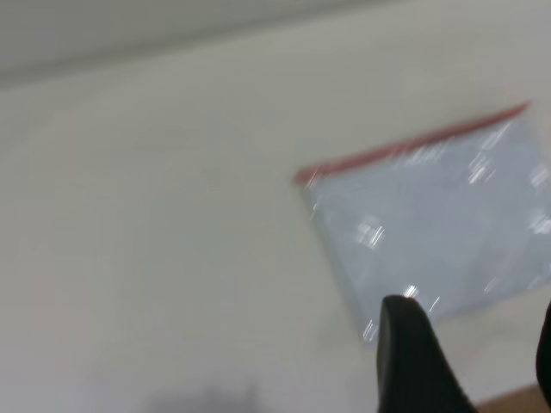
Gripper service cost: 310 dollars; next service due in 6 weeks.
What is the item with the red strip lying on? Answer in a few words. a pale, flat surface
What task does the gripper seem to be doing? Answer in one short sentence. It seems to be reaching for a plastic zip bag to pick it up.
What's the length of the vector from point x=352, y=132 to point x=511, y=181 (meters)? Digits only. 0.185
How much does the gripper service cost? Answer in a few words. 310 dollars
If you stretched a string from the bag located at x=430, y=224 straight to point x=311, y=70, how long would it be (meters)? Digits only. 0.225
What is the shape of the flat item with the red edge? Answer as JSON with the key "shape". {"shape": "rectangle"}
